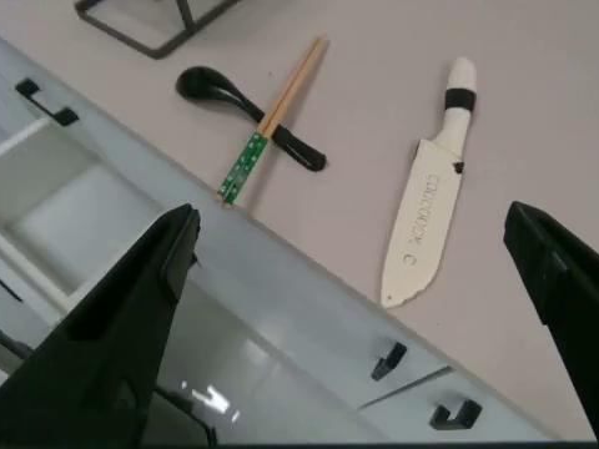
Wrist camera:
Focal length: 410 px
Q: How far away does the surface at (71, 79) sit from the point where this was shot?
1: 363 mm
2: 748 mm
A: 1
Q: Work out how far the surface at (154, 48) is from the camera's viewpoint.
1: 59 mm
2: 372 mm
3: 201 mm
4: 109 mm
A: 2
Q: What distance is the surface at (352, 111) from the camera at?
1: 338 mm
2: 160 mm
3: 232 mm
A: 1
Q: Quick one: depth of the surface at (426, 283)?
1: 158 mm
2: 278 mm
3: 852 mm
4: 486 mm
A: 2
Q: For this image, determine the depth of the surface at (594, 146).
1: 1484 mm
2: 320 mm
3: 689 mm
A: 2
